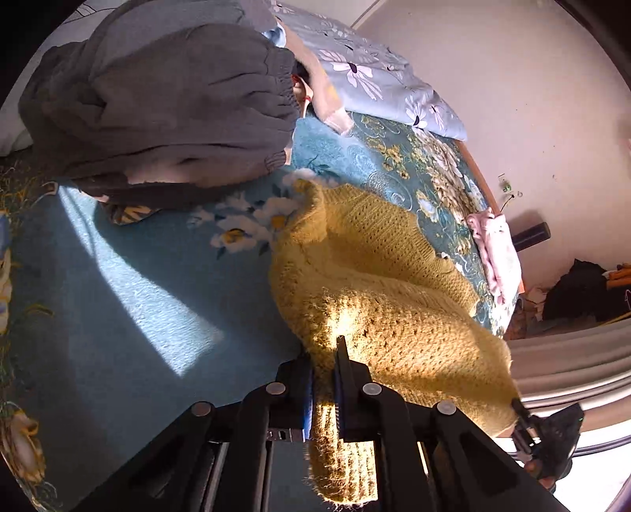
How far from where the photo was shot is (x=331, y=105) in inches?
15.96

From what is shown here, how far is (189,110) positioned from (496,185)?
2.349 meters

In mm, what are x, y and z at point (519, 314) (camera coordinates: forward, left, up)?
(1643, -1847, -346)

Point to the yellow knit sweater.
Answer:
(378, 299)

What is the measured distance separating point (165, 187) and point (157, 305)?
0.392 feet

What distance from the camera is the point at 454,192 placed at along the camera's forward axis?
26.46 inches

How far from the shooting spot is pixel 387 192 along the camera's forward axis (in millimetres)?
452

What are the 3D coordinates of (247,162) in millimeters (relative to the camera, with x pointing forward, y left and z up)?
(240, 81, 129)

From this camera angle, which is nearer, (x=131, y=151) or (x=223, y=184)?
(x=131, y=151)

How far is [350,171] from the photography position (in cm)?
41.2

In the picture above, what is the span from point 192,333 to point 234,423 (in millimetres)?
184

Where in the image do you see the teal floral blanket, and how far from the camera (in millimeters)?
(130,299), 192 millimeters

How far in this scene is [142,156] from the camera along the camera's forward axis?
156 mm

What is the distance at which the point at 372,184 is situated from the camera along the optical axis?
434 millimetres

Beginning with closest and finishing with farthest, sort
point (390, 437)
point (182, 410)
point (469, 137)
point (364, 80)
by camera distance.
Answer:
point (390, 437), point (182, 410), point (364, 80), point (469, 137)

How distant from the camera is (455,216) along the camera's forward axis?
1.985ft

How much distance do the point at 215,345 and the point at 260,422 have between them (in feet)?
0.628

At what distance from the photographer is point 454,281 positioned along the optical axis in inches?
16.64

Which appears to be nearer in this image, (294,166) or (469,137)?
(294,166)
